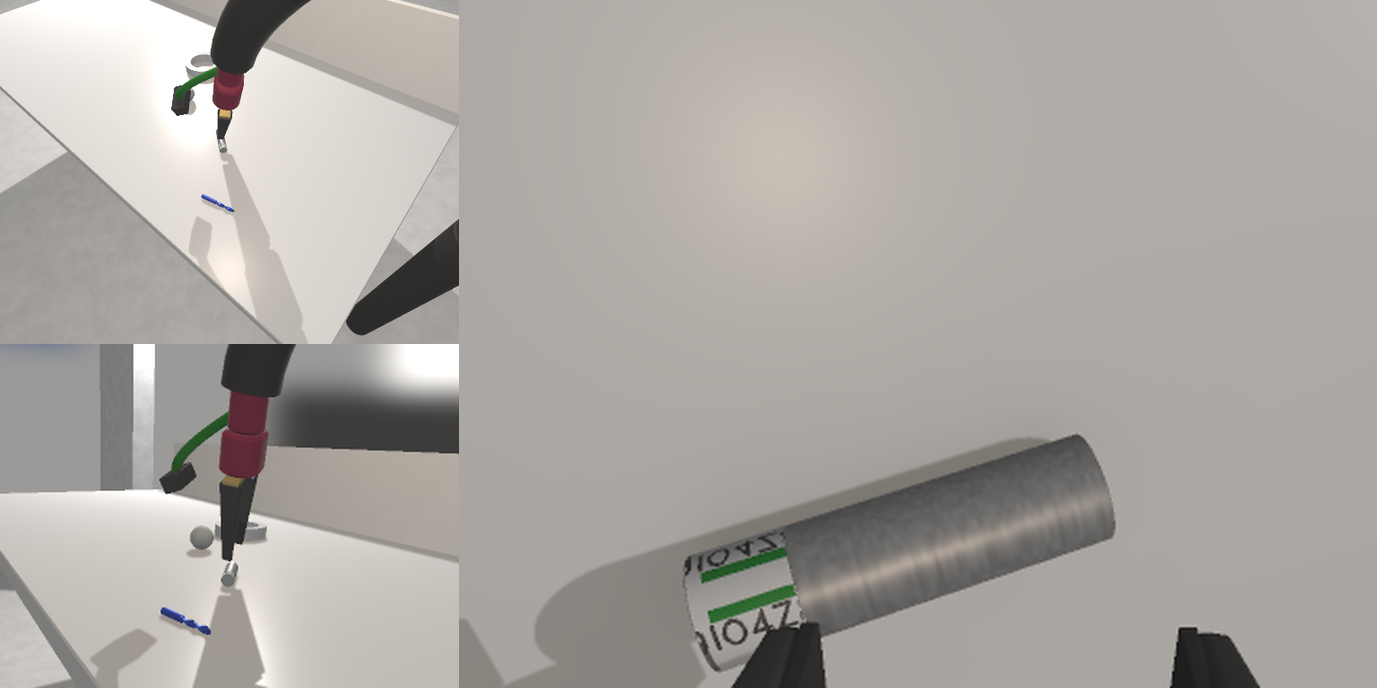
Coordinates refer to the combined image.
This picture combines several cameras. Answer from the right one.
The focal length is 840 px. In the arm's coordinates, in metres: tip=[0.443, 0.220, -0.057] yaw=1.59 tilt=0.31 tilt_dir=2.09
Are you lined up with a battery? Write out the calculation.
Battery: at (899, 548)
Spot straight below the gripper: (961, 572)
Error right in the picture ≈ -0.009 m
Error up in the picture ≈ 0.005 m
Picture right, in the arm's axes = (cos(yaw), sin(yaw)) = (cos(1.59), sin(1.59)) = (-0.019, 1.000)
Picture up, in the arm's axes = (-sin(yaw), cos(yaw)) = (-1.000, -0.019)
Move = error right × picture right + error up × picture up = -0.009 × (-0.019, 1.000) + 0.005 × (-1.000, -0.019) = (-0.005, -0.009) m
Target = tip + move = (0.443, 0.220) + (-0.005, -0.009) = (0.438, 0.211) m
Length of the move = √((-0.005)² + (-0.009)²) = 0.010 m
Lined up (within 0.02 m)? 0.010 < 0.02, so yes
